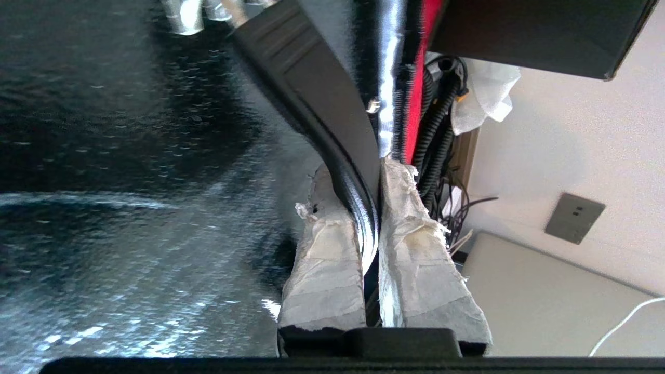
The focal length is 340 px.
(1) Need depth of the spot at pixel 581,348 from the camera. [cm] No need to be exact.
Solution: The depth is 86 centimeters.
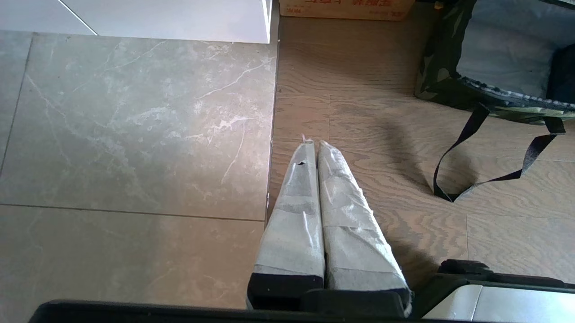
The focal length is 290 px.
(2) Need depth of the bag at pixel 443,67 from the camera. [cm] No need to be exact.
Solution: The depth is 55 centimeters.
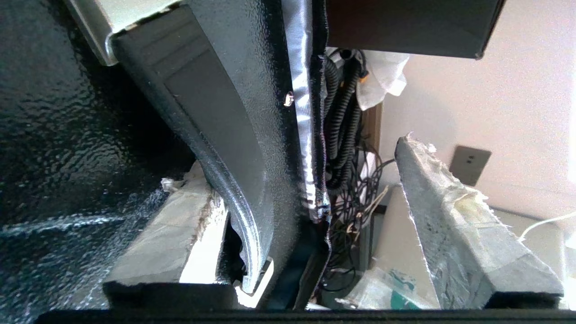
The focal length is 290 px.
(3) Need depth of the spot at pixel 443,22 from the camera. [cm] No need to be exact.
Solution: The depth is 21 centimeters.
